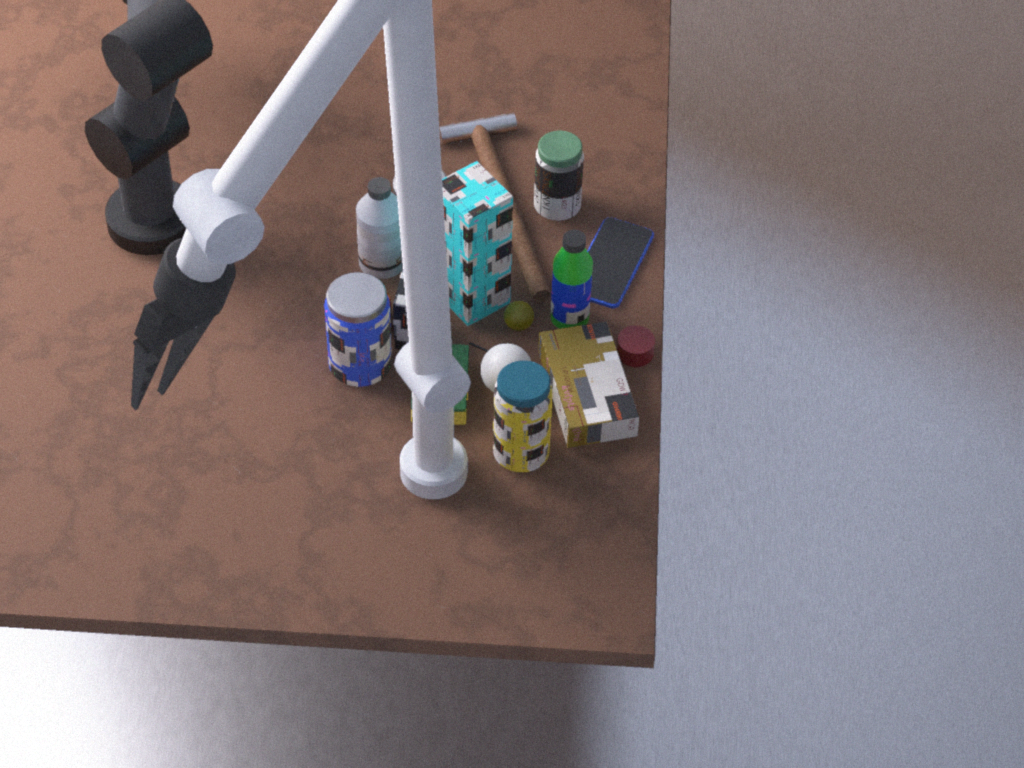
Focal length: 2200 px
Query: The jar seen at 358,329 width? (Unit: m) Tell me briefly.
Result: Somewhere near 0.08 m.
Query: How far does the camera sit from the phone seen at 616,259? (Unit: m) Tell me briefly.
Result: About 2.98 m from the camera.
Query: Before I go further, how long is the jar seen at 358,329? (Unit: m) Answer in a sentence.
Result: I'd guess 0.15 m.
